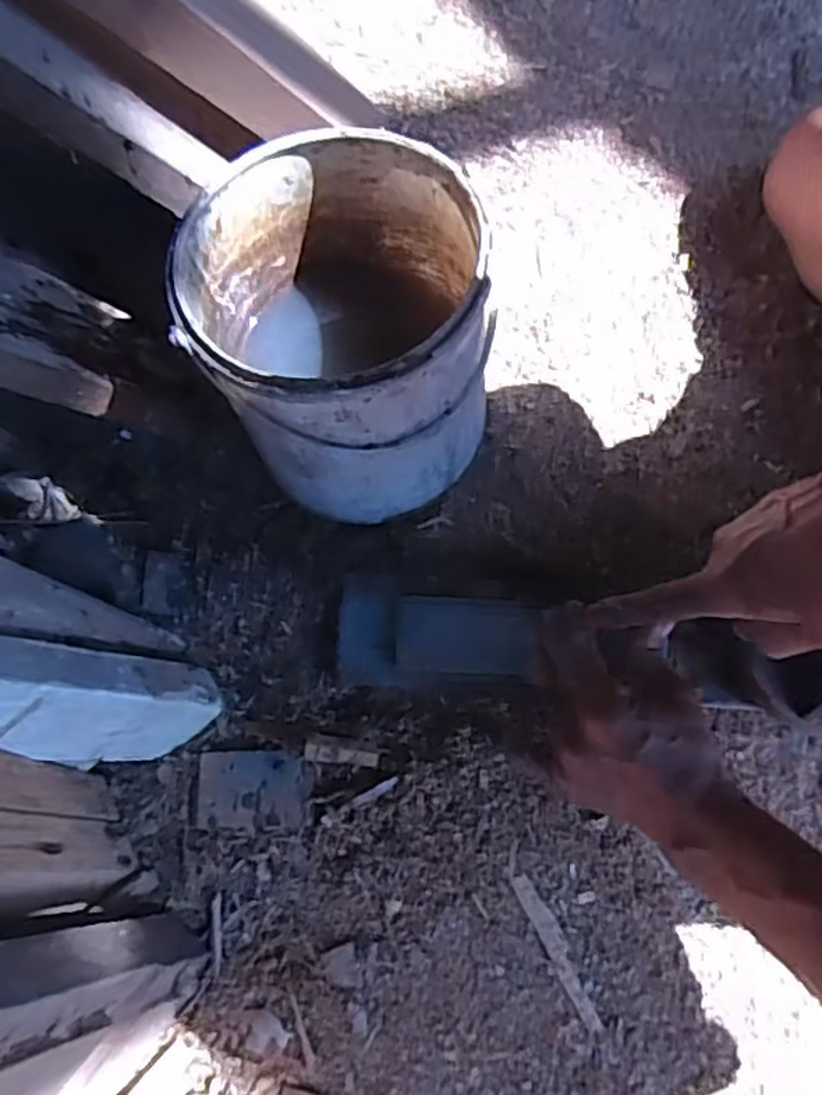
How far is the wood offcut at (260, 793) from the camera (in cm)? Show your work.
Endpoints: (196, 792), (311, 792)
True size ≈ 7.8 cm
Apparent size = 311 − 196 = 115 px
Focal length ≈ 800 px
Depth = focal length × true size / apparent size = 800 × 7.8 / 115 = 54.3 cm
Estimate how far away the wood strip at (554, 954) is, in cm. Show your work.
Endpoints: (519, 874), (598, 1033)
True size ≈ 11.5 cm
Apparent size = √((598 − 519)² + (1033 − 874)²) = 178 px
Depth = focal length × true size / apparent size = 800 × 11.5 / 178 = 51.7 cm
